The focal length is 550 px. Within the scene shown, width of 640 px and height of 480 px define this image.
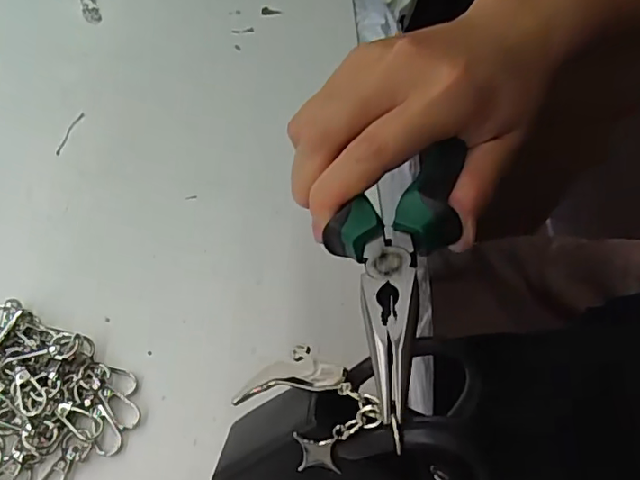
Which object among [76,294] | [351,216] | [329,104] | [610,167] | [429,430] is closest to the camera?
[429,430]

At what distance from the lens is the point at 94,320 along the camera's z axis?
0.940ft

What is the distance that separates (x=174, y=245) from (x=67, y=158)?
0.102 meters

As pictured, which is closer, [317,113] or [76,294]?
[317,113]

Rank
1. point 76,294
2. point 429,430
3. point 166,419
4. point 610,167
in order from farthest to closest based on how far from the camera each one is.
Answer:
point 610,167 → point 76,294 → point 166,419 → point 429,430

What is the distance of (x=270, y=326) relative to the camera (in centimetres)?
30.0

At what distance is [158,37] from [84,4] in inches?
2.78

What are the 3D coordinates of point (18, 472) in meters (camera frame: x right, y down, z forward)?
(-0.137, 0.106, 0.228)

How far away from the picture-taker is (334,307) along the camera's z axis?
30.6 centimetres

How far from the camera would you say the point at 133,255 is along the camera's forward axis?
318 mm

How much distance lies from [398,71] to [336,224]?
2.60 inches

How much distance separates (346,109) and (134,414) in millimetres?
174

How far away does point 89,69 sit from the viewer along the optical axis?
0.410 meters

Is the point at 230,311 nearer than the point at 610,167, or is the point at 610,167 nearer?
the point at 230,311

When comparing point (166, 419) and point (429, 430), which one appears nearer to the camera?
point (429, 430)

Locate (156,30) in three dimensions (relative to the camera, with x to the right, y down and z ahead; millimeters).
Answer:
(-137, -174, 452)

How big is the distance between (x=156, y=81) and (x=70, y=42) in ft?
0.250

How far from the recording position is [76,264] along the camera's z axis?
306 millimetres

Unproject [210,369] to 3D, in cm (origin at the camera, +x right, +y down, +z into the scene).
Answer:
(-5.9, 6.9, 28.3)

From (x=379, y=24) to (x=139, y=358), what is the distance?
0.343 meters

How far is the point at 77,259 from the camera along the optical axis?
1.010 feet

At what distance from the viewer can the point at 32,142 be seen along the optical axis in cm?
35.6

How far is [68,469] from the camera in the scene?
23.5 centimetres
